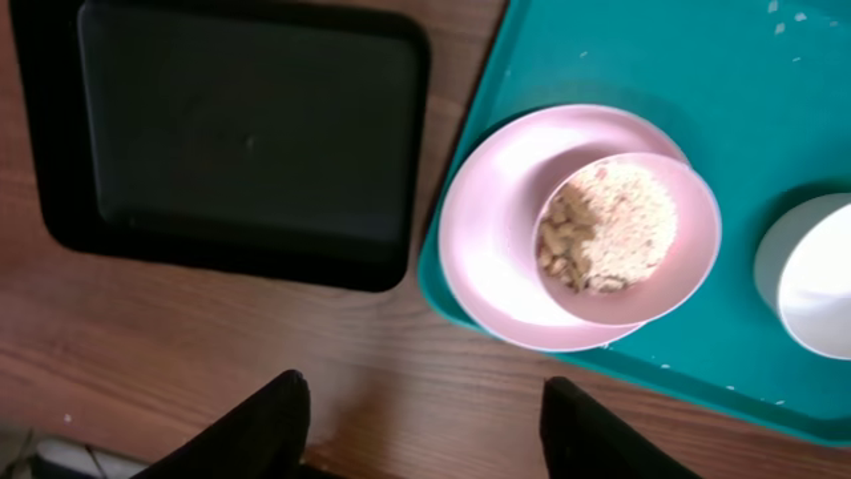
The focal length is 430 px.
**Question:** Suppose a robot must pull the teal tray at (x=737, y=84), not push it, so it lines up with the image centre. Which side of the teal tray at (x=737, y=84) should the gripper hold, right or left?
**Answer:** left

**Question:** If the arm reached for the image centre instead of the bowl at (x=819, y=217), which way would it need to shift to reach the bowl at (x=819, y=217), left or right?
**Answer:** right

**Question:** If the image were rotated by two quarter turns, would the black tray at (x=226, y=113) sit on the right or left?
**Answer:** right

